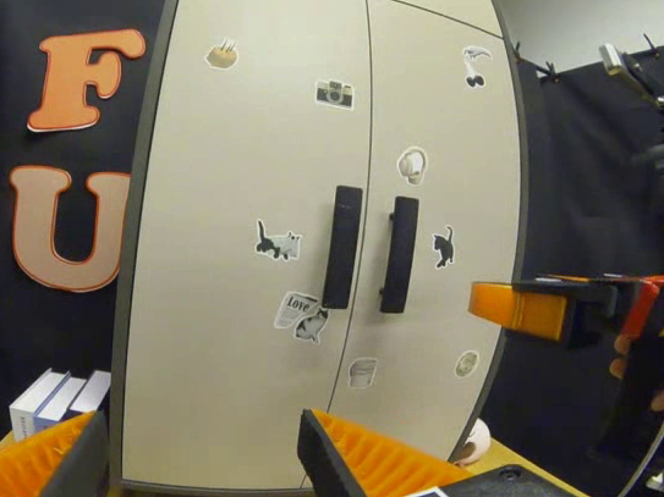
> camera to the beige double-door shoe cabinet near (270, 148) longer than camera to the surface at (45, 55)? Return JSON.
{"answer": false}
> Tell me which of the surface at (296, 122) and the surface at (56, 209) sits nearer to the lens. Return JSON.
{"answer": "surface at (296, 122)"}
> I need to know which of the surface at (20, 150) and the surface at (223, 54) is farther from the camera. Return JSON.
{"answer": "surface at (20, 150)"}
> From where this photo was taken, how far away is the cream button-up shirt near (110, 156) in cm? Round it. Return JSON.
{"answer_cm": null}
